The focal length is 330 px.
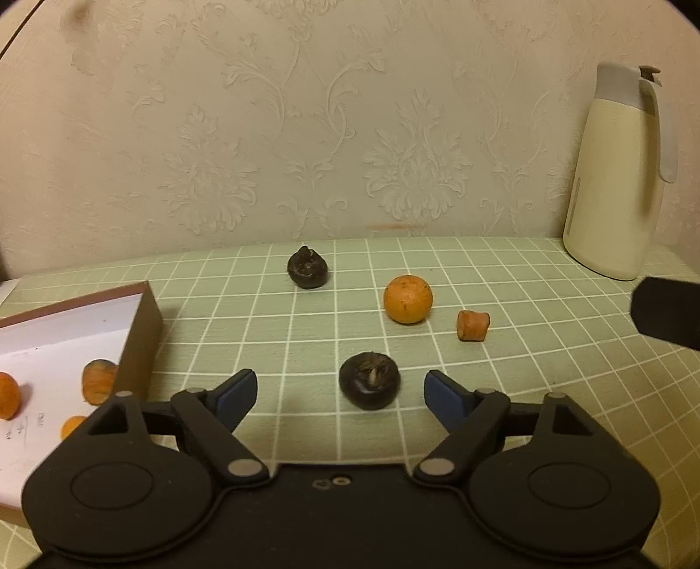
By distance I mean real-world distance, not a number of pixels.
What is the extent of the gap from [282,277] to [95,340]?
206 mm

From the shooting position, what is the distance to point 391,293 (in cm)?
25.2

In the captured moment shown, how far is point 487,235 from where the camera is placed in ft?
1.397

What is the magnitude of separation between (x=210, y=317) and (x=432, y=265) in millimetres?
231

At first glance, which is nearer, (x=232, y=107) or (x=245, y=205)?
(x=232, y=107)

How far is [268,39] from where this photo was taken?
0.276m

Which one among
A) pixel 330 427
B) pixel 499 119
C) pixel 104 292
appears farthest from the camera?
pixel 499 119

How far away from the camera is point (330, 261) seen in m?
0.352

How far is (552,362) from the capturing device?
0.703ft

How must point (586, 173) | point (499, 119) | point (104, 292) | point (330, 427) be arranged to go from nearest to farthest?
1. point (330, 427)
2. point (104, 292)
3. point (586, 173)
4. point (499, 119)

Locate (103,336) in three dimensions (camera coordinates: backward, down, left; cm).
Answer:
(-25.2, 3.9, 23.3)

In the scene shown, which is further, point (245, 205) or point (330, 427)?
point (245, 205)

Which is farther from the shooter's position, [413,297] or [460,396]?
[413,297]

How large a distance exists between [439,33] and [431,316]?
323 mm

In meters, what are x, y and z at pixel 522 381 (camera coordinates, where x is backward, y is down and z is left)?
(-0.203, 0.061, -0.128)

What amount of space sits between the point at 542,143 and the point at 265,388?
44.1 centimetres

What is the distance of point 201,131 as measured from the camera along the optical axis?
33.1cm

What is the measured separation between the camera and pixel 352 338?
25.2cm

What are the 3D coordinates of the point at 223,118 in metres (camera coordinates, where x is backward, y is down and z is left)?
(-0.326, -0.210, 0.142)

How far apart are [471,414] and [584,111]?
0.482 m

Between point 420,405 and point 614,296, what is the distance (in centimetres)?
28.3

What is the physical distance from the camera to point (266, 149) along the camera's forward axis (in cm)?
35.2

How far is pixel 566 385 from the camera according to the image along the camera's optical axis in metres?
0.193
